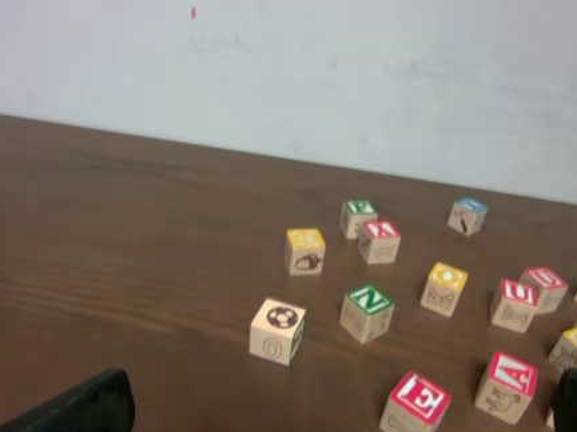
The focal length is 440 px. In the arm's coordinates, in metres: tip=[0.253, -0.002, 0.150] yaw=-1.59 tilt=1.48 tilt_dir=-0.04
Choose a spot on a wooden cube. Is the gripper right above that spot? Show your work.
Wooden cube: pixel (418, 400)
Spot straight below the gripper: below the picture
Gap right in the picture ≈ 0.071 m
Gap up in the picture ≈ 0.108 m
Picture right, in the arm's axes = (cos(yaw), sin(yaw)) = (cos(-1.59), sin(-1.59)) = (-0.019, -1.000)
Picture up, in the arm's axes = (-sin(yaw), cos(yaw)) = (1.000, -0.019)
Move = gap right · picture right + gap up · picture up = 0.071 · (-0.019, -1.000) + 0.108 · (1.000, -0.019) = (0.107, -0.073) m
Goal = tip + move = (0.253, -0.002) + (0.107, -0.073) = (0.360, -0.075) m
Length of the move = √(0.107² + (-0.073)²) = 0.130 m
Lined up (within 0.02 m)? 0.130 ≥ 0.02, so no
